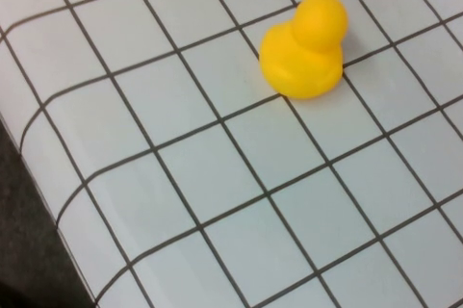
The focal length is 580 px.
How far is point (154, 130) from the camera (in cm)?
30.5
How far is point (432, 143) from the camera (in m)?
0.32
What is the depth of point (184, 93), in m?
0.32
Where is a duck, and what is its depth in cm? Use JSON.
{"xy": [304, 43], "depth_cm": 30.4}
